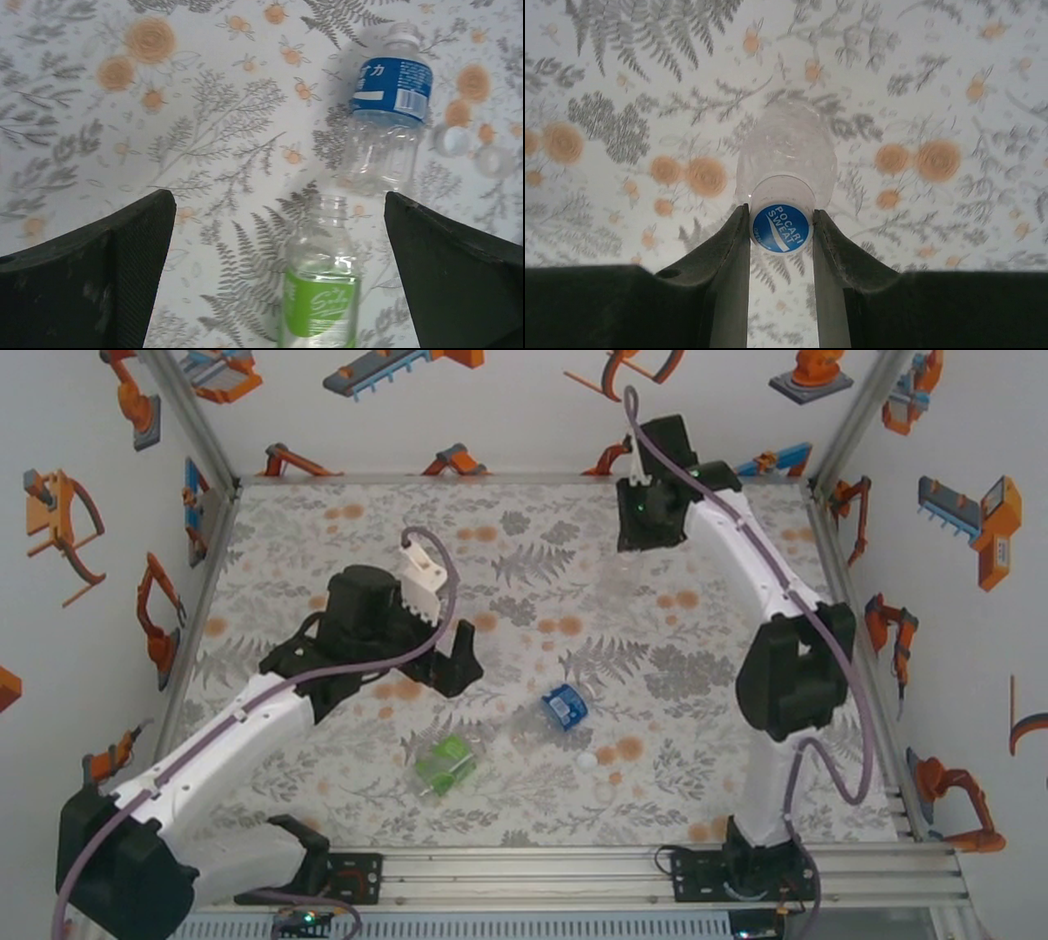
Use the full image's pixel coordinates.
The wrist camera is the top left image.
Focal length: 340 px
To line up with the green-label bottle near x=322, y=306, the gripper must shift right.
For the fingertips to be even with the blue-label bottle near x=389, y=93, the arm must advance 13.4 centimetres.
